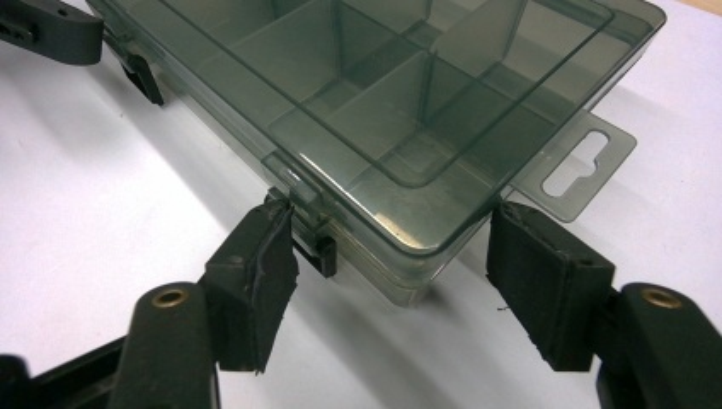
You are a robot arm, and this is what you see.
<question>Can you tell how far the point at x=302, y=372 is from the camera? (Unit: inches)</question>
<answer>Its depth is about 4.5 in.</answer>
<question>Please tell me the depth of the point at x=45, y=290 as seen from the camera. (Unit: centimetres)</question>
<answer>Depth: 12.9 cm.</answer>
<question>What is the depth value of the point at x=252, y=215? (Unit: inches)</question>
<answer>I'd estimate 3.3 in.</answer>
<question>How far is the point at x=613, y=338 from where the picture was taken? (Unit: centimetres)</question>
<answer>I'd estimate 6.0 cm.</answer>
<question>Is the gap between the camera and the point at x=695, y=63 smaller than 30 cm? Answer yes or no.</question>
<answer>yes</answer>
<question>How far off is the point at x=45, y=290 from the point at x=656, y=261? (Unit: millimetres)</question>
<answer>About 216 mm apart.</answer>
